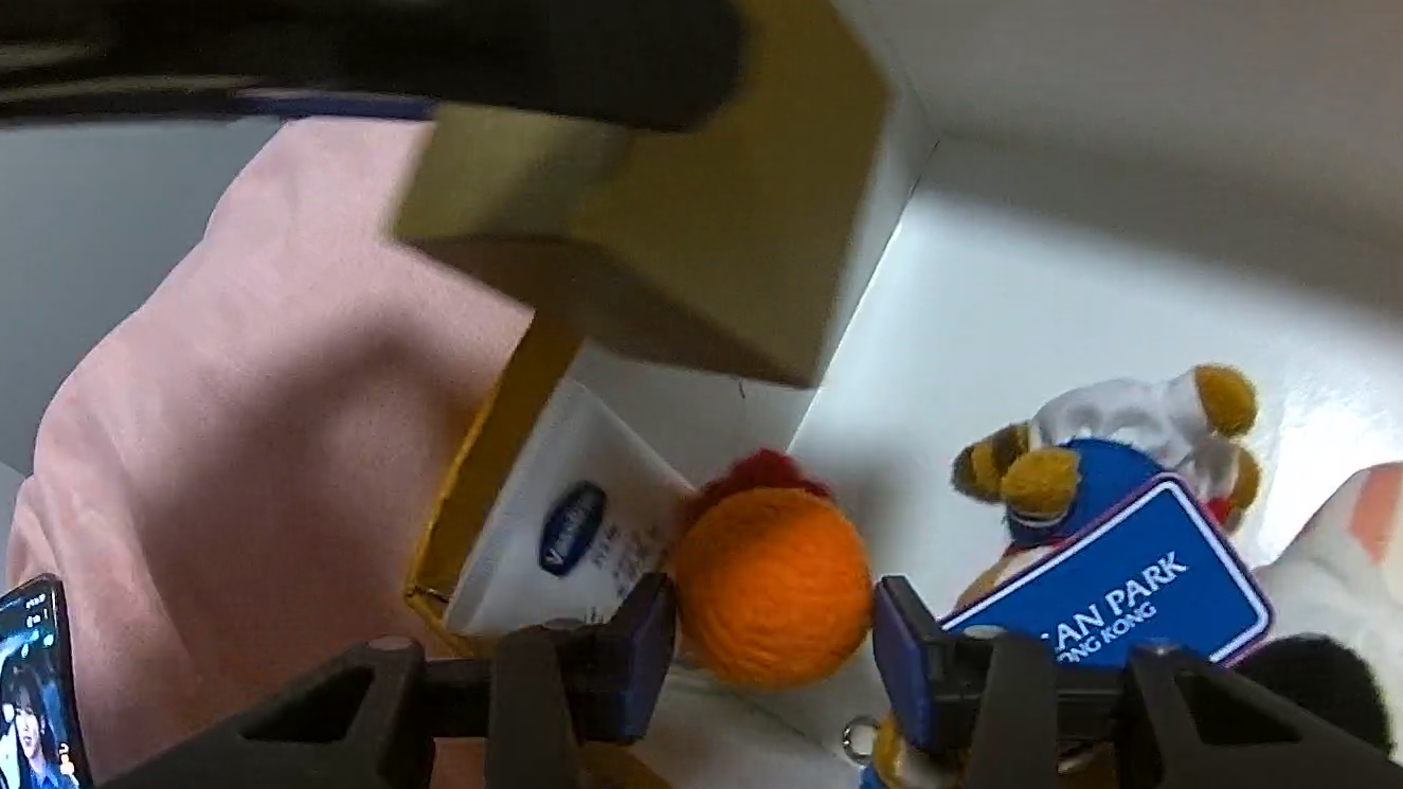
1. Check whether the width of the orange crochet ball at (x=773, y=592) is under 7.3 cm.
yes
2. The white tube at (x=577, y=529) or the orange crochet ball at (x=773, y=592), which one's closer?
the orange crochet ball
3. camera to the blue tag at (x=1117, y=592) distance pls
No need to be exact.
13 cm
